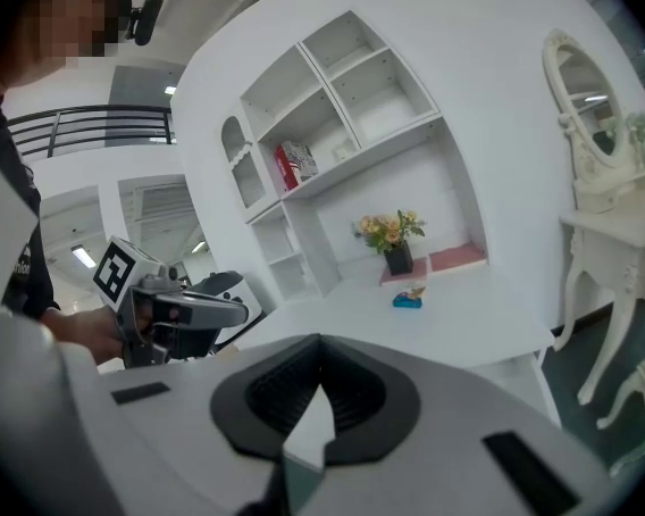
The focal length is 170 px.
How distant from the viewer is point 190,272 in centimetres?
553.4

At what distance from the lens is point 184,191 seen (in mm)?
2062

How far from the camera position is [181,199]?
7.215ft

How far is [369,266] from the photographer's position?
88.7cm

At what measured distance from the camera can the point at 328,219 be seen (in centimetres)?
93.7

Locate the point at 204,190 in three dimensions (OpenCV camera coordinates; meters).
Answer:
(-1.132, -0.643, 1.407)

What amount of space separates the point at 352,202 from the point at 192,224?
164.62 inches

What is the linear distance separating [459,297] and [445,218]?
42.0 cm

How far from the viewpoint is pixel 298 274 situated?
1.106 meters

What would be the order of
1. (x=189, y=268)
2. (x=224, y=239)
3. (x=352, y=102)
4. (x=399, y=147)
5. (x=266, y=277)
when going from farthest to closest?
(x=189, y=268) → (x=224, y=239) → (x=266, y=277) → (x=352, y=102) → (x=399, y=147)

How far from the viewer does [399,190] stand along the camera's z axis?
2.348 feet

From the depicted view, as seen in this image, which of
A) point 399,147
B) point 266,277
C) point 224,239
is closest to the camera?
point 399,147

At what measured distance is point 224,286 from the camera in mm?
1065

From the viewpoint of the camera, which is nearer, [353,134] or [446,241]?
[353,134]

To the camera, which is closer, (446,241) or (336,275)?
(446,241)

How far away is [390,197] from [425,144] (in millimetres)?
285

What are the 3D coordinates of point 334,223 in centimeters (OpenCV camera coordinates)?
(6.5, -19.0, 92.7)

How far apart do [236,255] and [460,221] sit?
1.601m

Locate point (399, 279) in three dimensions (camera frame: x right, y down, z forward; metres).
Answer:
(0.306, 0.085, 0.650)

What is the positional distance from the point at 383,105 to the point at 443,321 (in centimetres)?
89.0

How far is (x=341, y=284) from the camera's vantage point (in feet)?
2.971

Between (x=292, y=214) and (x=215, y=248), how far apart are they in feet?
4.239

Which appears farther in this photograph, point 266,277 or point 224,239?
point 224,239
